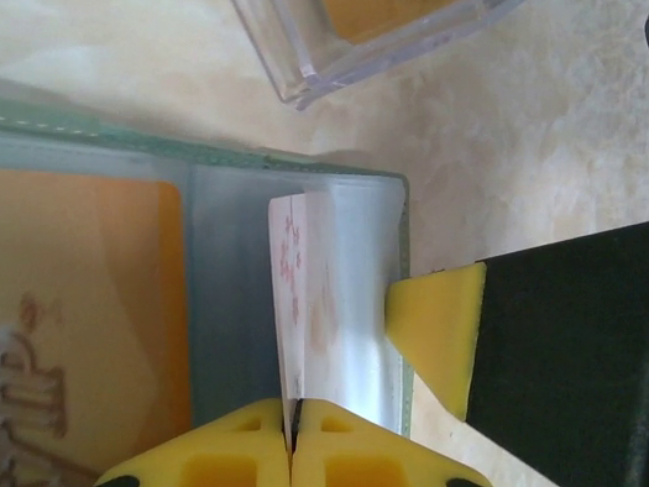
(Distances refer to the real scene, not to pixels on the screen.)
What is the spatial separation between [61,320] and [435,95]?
142 mm

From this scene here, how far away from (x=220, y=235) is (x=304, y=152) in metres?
0.036

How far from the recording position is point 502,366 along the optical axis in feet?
0.345

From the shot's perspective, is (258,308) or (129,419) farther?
(258,308)

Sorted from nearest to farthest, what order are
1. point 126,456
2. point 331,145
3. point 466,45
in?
point 126,456, point 331,145, point 466,45

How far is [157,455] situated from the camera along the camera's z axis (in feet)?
0.219

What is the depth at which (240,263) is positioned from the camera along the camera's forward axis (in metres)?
0.110

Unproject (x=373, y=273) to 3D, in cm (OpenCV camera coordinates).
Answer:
(1.4, 0.9, 14.2)

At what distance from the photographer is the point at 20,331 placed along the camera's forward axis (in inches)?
3.04

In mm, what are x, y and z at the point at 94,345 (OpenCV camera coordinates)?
(-42, 19, 86)

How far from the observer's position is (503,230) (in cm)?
21.4

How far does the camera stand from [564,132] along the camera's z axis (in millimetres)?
266

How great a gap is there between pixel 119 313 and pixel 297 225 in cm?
4.1

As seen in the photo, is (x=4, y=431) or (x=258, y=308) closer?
(x=4, y=431)

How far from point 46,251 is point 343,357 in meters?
0.080

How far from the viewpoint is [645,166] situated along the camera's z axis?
1.288ft

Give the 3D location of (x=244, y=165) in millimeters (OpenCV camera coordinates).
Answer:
(-19, -18, 113)

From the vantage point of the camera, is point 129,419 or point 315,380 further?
point 315,380

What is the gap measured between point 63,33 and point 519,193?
195mm

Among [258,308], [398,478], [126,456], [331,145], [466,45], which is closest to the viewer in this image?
[398,478]

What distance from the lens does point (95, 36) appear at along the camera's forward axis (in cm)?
8.9

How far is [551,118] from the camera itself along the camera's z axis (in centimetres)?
25.3

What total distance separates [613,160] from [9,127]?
35.1 cm
